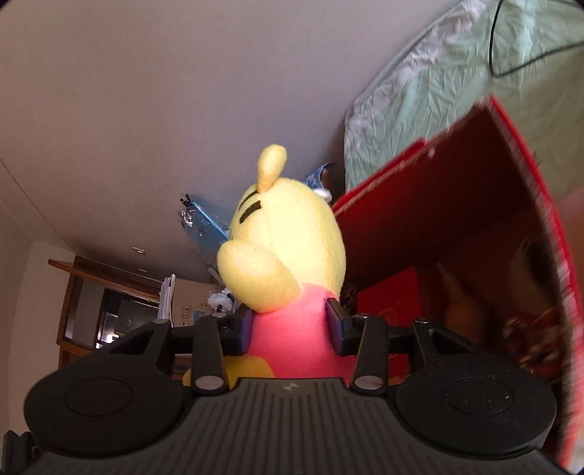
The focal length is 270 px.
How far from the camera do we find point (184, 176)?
2.655ft

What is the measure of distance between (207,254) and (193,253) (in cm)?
45.0

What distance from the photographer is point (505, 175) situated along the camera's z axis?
12.5 cm

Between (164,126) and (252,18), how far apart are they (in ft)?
1.257

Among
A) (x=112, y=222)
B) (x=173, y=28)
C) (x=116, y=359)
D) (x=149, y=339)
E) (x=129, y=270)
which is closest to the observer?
(x=116, y=359)

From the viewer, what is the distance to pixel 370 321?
0.092 metres

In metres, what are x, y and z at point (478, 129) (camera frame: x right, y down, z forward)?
(0.096, -0.056, 0.108)

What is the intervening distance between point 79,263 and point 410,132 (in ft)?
9.120

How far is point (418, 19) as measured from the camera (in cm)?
30.6

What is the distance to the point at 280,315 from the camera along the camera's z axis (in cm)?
11.5

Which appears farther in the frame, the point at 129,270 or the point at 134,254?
the point at 129,270

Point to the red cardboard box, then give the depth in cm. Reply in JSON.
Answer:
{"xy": [456, 205], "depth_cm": 16.3}

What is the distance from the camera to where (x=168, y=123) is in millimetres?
603

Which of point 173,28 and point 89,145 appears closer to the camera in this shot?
point 173,28

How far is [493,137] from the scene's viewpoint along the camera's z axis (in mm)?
106

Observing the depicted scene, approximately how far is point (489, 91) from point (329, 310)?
0.992 feet

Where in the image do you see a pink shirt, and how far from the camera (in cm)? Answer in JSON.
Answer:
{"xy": [293, 338], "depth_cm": 10.9}

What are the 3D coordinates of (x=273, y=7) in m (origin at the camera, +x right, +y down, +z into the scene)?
(-0.031, -0.385, 0.333)

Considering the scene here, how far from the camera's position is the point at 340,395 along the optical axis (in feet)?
0.171
